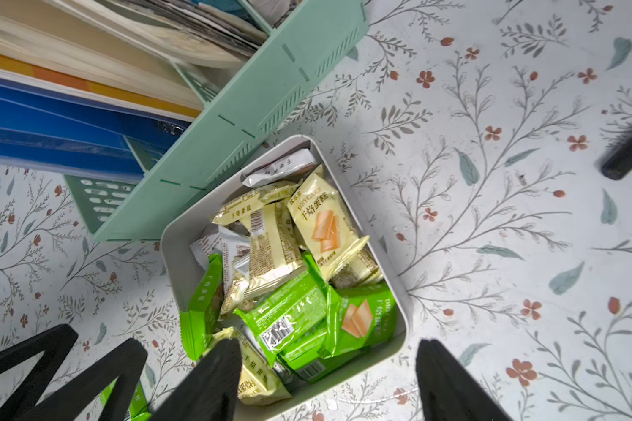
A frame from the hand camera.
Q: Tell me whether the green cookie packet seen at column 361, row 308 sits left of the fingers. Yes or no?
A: No.
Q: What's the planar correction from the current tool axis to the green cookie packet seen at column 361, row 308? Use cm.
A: Right: 2.3 centimeters / down: 9.3 centimeters.
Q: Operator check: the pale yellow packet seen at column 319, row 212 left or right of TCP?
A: Left.
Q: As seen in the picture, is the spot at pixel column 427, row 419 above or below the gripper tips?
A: Below.
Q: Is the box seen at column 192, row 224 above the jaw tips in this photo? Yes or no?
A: Yes.
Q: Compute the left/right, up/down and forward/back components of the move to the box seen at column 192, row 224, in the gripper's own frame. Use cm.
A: Left: 14.7 centimeters / down: 7.3 centimeters / forward: 18.8 centimeters.
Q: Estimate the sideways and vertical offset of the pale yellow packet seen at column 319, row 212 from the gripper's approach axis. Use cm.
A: Left: 1.2 centimeters / down: 3.6 centimeters.
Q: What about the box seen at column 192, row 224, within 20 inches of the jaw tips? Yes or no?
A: Yes.
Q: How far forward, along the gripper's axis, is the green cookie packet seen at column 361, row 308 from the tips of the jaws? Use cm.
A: 10.3 centimeters.
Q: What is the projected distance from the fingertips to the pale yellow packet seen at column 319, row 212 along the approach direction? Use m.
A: 0.149 meters.
